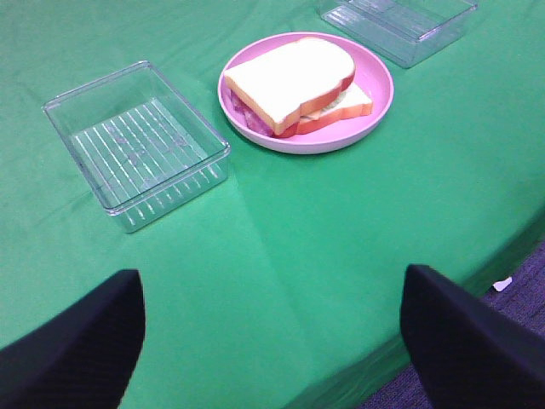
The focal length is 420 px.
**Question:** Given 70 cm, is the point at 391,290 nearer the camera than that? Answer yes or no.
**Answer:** Yes

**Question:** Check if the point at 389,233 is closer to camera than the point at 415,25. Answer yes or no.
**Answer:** Yes

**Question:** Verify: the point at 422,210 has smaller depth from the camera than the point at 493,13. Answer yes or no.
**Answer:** Yes

